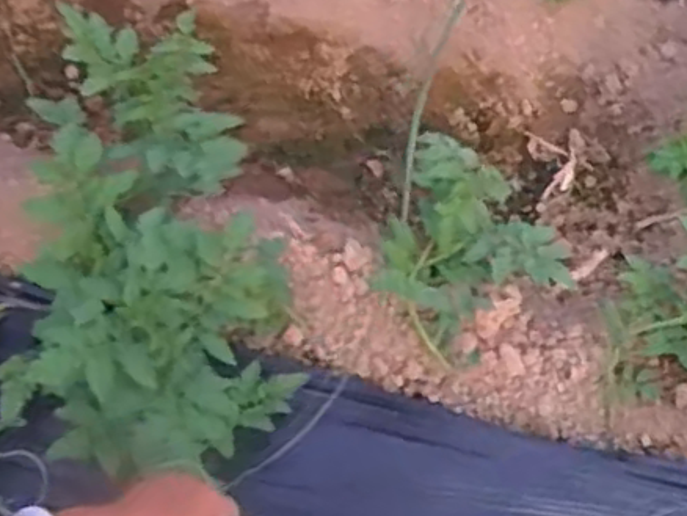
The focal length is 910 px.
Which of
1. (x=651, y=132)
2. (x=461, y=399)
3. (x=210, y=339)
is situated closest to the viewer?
(x=210, y=339)

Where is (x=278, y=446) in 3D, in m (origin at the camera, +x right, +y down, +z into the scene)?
(-0.105, 0.304, 1.488)

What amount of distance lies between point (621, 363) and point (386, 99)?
94.7cm

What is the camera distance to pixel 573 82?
222.3 cm

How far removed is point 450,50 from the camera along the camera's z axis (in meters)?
2.166

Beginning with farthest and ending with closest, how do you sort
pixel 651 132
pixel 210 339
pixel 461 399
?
1. pixel 651 132
2. pixel 461 399
3. pixel 210 339

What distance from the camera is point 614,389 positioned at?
1615 millimetres

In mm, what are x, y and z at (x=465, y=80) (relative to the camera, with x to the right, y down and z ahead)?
(299, -436, 2208)

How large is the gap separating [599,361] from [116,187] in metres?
0.903

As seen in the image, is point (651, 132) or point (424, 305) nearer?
point (424, 305)

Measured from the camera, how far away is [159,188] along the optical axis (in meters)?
1.677

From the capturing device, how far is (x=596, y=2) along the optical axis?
7.461ft

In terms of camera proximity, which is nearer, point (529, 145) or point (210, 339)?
point (210, 339)

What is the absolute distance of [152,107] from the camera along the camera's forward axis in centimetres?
169.7

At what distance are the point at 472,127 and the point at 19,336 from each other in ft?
3.804

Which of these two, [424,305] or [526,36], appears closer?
[424,305]

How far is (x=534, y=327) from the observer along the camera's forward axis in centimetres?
168.0

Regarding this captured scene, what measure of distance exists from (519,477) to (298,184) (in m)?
0.884

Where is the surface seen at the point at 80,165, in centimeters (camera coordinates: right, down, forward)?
(-43.9, -15.5, 153.6)

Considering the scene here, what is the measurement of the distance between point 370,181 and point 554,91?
53.1 centimetres

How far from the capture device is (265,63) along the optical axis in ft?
7.477

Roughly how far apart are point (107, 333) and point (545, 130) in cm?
127.8

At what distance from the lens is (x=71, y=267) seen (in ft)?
4.737
